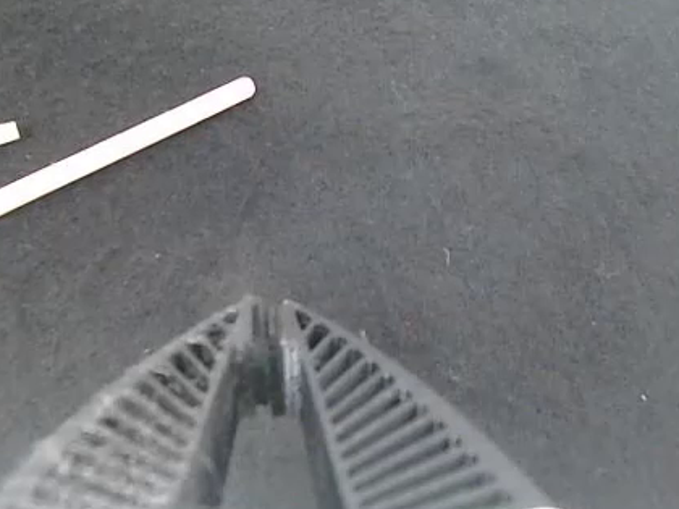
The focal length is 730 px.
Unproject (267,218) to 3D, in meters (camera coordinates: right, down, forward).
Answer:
(-0.018, -0.009, 0.183)

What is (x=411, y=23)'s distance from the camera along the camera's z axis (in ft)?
0.68

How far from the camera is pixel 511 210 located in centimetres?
19.3

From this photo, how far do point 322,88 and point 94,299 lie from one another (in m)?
0.08

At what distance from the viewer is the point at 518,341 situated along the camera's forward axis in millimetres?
182

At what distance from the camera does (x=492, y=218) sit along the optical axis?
191 mm

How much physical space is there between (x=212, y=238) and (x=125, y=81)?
0.05 meters

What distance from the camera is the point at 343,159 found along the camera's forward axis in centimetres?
19.1

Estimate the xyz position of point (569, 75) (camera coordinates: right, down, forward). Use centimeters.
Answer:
(6.6, -5.1, 20.8)

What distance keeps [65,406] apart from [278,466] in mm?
49

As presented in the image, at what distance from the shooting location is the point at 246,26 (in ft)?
0.66

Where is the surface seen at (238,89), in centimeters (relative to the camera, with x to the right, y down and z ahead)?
(-2.7, -4.4, 19.3)

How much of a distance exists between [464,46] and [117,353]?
0.12 metres

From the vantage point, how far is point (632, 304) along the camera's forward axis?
189 mm

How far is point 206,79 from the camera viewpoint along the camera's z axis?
19.4 centimetres

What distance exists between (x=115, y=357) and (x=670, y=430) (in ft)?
0.43

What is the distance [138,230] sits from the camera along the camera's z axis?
178 millimetres

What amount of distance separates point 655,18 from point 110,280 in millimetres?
173
